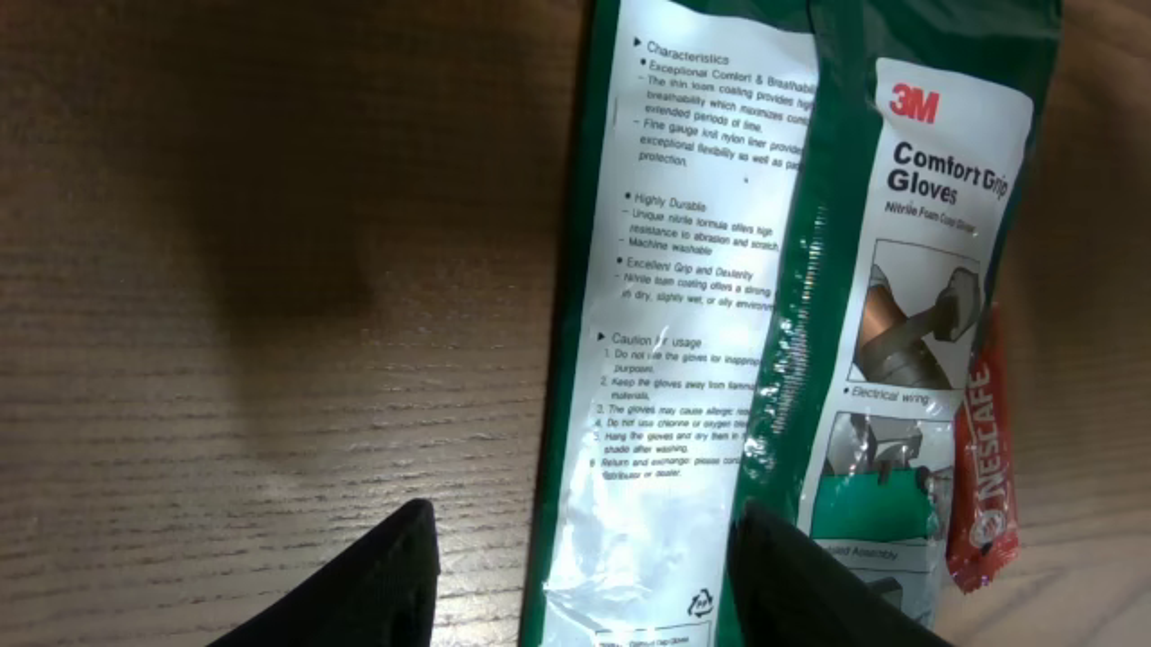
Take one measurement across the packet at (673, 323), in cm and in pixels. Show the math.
Actual size ≈ 5.4 cm
Edge pixels: (559, 309), (766, 336)
Size in pixels = √((766 − 559)² + (336 − 309)²) = 209 px
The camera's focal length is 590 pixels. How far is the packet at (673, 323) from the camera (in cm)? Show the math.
Depth = focal length × actual size / size in pixels = 590 × 5.4 / 209 = 15.2 cm
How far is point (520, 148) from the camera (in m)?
0.139
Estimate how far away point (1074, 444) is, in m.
0.231
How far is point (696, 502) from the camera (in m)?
0.154
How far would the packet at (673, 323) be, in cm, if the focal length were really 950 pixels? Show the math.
Depth = focal length × actual size / size in pixels = 950 × 5.4 / 209 = 24.5 cm
